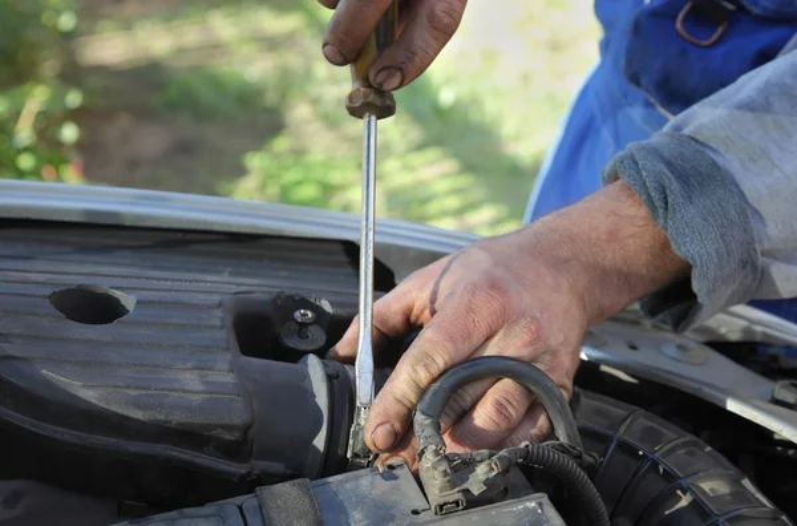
distance camera the grey sleeve cuff @ (x=694, y=225)
It's 73.7 cm away.
i need the depth for the black rubber hose @ (x=489, y=371)
It's 66.7 cm away.
Not the pixel distance, the real one: how far is the black rubber hose @ (x=489, y=371) from the grey sleeve cuff @ (x=694, y=225)?
Roughly 15.4 cm in a straight line.
What distance is pixel (x=148, y=291) from the camera at?
The depth is 73.4 cm.
If I'm looking through this camera, how far away is pixel (x=752, y=343)?
It's 81.4 cm away.
What's the depth to pixel (x=702, y=154)?
I'd estimate 75.4 cm.
Find out if pixel (x=725, y=11) is farther than 200 cm from the camera
no
